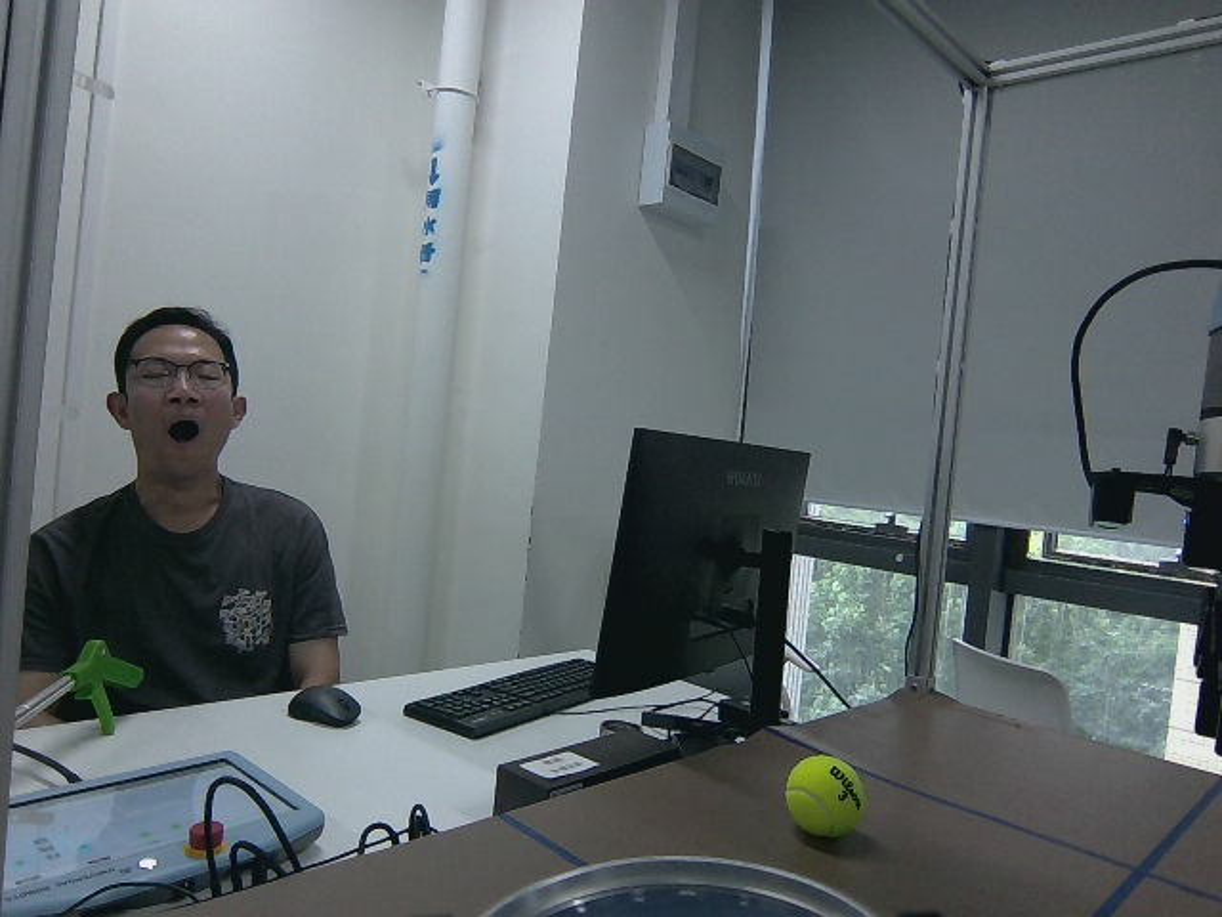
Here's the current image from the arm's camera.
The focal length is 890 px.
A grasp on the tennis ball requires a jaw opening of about 0.07 metres.
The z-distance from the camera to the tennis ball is 0.77 metres.
